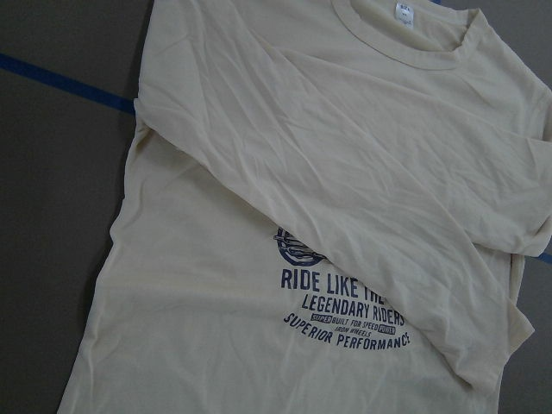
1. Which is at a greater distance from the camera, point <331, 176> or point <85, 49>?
point <331, 176>
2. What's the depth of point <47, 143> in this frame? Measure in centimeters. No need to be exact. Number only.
28
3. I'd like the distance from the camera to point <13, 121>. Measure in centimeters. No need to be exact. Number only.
27
